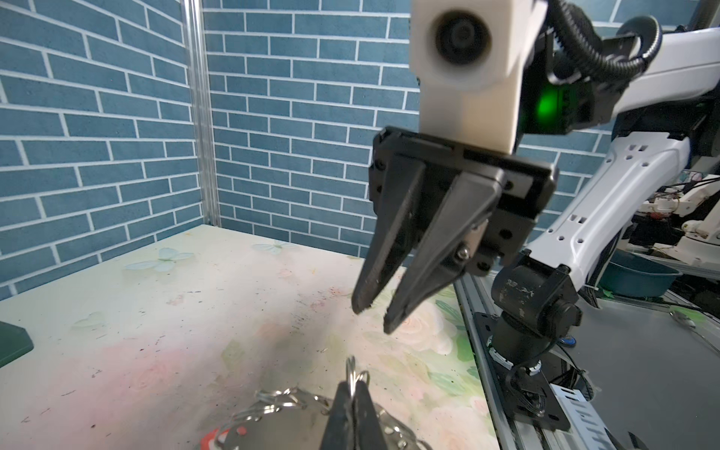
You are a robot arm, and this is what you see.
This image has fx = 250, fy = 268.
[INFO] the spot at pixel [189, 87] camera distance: 0.659 meters.
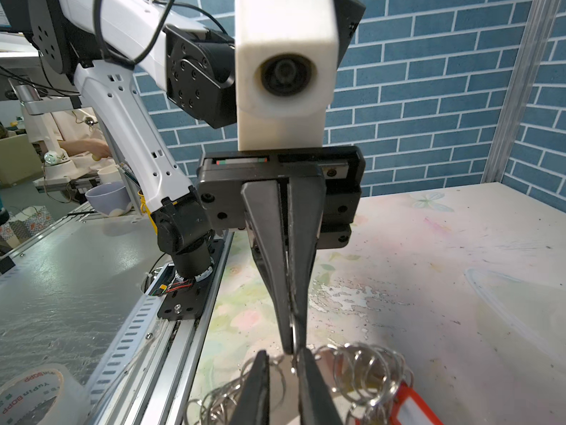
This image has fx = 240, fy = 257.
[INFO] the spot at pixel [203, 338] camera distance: 0.342 meters.
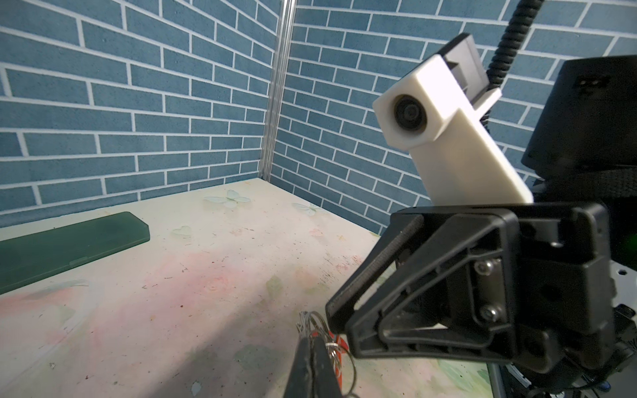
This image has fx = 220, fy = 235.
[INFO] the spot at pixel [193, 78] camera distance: 0.527 meters.
